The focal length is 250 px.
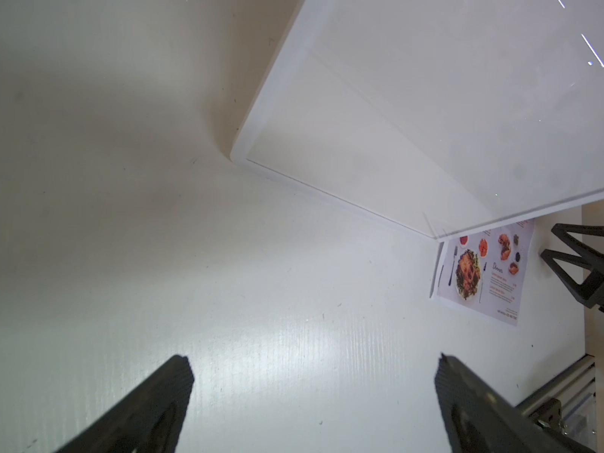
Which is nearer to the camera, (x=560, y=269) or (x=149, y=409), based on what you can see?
(x=149, y=409)

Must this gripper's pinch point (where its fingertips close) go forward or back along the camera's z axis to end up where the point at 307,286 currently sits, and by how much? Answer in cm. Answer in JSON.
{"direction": "forward", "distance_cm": 11.7}

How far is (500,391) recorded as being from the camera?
0.344 m

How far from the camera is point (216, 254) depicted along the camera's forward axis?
0.182 m

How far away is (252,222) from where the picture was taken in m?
0.193

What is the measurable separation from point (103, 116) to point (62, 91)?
20 mm

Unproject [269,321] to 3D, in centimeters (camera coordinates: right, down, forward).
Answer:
(-2.5, 6.9, 19.8)

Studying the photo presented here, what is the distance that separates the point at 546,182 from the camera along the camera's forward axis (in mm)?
166

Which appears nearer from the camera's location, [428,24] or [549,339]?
[428,24]

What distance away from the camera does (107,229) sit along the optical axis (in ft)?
0.510

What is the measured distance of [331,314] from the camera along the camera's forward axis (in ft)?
0.732

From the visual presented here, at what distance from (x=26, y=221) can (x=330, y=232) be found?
18.9 centimetres

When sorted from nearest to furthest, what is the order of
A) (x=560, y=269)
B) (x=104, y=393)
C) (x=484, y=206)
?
(x=104, y=393) → (x=484, y=206) → (x=560, y=269)

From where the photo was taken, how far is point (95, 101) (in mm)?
154

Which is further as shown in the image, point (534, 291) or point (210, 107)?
point (534, 291)

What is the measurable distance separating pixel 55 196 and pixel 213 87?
0.367ft

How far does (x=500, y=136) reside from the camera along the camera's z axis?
13.7 centimetres

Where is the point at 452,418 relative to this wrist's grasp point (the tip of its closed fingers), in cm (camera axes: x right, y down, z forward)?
(4.5, 1.0, -1.3)

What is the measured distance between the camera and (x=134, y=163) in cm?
16.2

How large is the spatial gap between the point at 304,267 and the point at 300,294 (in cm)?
2.1

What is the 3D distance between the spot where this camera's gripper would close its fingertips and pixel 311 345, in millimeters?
127

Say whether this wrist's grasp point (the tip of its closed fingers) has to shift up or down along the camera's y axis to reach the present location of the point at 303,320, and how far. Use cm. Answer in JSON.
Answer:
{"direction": "down", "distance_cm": 2.3}

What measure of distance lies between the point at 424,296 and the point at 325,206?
15.7cm

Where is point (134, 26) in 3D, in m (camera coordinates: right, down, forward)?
(-0.104, -0.117, 0.164)

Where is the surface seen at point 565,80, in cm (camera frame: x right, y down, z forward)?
(11.6, -6.0, 10.5)

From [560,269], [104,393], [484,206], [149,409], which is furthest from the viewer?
[560,269]

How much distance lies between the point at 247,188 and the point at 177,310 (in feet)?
0.297
